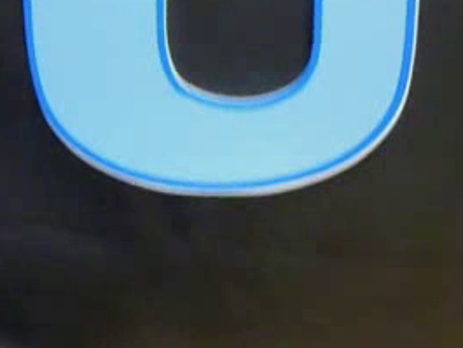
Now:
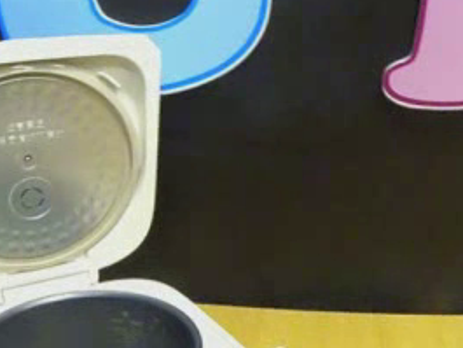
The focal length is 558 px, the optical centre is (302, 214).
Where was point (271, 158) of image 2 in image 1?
[389, 265]
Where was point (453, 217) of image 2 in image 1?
out of view
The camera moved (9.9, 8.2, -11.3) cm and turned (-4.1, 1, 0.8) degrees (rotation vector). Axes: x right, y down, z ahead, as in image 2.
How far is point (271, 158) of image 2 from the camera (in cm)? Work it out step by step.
Same point in image 1: (389, 265)
Lens distortion: too large to triangulate
Depth ≈ 58.7 cm
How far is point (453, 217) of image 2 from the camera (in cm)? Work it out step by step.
Same point in image 1: out of view, so can't triangulate
Depth ≈ 62.5 cm
